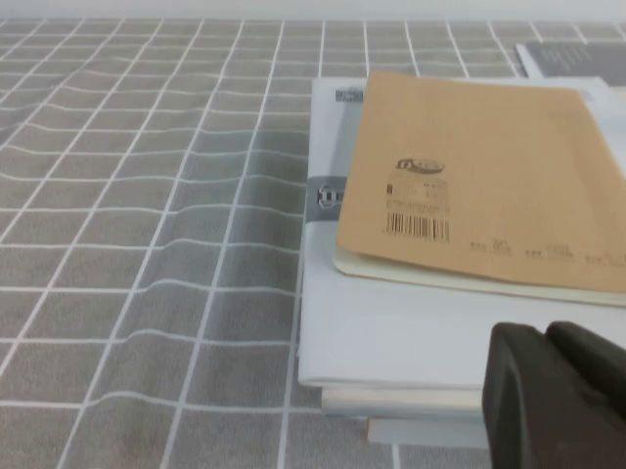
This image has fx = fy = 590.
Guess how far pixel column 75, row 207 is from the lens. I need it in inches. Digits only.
16.0
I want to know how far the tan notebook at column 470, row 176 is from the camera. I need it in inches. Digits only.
11.6
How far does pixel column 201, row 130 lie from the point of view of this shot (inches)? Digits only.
20.0
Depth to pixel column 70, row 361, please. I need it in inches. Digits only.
11.7
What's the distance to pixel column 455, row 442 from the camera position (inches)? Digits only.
9.9
